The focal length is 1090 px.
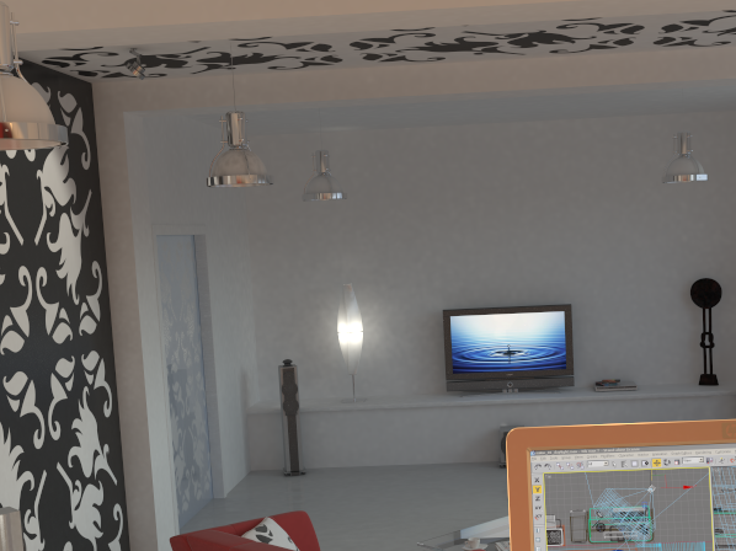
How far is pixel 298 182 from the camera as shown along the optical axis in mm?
11866

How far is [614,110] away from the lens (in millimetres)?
10749

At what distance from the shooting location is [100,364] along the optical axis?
293 inches

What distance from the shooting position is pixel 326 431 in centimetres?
1134

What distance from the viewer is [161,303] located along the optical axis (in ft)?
30.0

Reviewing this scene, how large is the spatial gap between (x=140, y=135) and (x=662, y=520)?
23.8 feet

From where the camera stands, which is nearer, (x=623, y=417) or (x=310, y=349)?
(x=623, y=417)

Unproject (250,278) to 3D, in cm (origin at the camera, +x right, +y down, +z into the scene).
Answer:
(-126, 4, 1193)

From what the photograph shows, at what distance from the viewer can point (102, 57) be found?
6.64 meters

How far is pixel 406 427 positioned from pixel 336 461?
83cm

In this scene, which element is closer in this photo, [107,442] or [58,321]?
[58,321]

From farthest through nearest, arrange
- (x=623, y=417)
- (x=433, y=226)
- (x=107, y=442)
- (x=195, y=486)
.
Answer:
(x=433, y=226)
(x=623, y=417)
(x=195, y=486)
(x=107, y=442)

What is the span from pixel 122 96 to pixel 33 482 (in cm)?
274

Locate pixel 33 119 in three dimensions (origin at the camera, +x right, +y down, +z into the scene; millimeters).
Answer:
(-961, -445, 3276)

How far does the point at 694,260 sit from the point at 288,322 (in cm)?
441

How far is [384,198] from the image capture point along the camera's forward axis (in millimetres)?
11759

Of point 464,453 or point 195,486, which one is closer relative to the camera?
point 195,486

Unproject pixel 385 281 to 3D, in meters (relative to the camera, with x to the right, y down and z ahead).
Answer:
(0.20, 0.06, 11.80)

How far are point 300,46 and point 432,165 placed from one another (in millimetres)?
5294

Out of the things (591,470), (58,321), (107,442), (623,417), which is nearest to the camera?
(591,470)

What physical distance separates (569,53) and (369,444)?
212 inches

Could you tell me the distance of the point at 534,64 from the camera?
7.29 meters

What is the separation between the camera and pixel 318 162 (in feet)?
30.4
